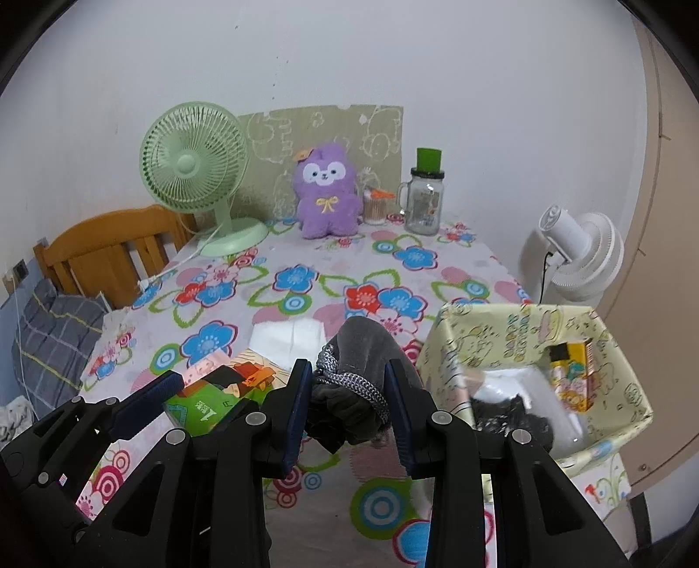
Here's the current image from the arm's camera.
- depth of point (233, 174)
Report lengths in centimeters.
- 41.1 cm.
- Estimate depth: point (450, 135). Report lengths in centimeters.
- 54.2 cm.
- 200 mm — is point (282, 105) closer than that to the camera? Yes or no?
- No.
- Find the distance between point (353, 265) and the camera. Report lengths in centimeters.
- 46.1 cm.
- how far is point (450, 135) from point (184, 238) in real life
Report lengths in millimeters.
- 742 mm.
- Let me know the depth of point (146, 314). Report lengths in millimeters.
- 368 mm.
